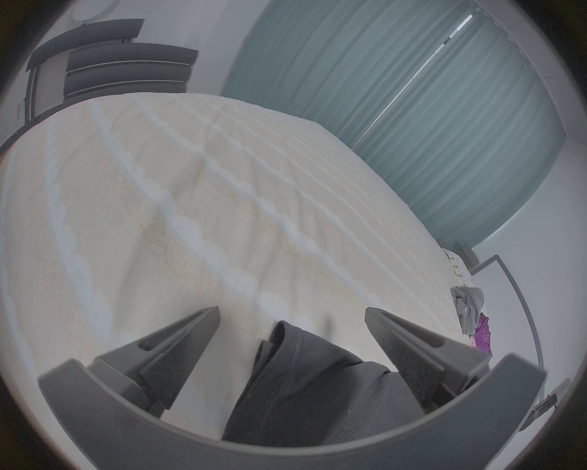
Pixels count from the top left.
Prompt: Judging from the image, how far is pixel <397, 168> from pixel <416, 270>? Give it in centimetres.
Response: approx 123.6cm

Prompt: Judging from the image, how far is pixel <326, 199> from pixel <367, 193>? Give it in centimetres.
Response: approx 24.9cm

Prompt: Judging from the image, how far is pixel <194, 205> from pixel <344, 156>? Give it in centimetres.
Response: approx 68.3cm

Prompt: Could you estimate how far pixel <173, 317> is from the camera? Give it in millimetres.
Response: Its depth is about 68mm.

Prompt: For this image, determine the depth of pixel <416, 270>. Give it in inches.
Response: It's 12.6in away.

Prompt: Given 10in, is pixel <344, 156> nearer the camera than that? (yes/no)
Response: No

